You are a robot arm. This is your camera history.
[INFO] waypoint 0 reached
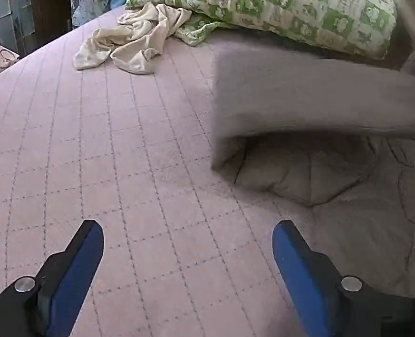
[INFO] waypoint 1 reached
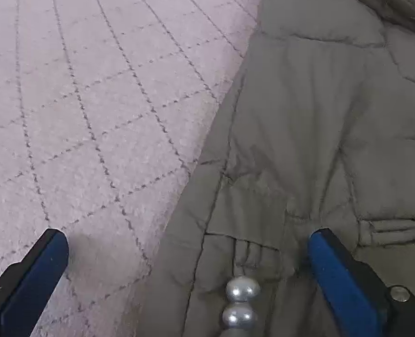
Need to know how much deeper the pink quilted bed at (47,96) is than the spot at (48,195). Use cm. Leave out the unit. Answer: 2.5
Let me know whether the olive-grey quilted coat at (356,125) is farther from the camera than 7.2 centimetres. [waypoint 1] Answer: yes
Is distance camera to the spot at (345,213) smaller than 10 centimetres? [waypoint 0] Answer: no
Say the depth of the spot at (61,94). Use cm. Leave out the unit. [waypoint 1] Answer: 14.7
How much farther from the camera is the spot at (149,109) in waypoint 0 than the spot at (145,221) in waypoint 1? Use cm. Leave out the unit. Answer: 22.8
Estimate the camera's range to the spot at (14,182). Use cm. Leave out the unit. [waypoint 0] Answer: 24.0
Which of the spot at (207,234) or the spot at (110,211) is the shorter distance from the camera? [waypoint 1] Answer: spot at (207,234)
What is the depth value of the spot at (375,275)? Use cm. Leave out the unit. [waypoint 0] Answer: 19.2
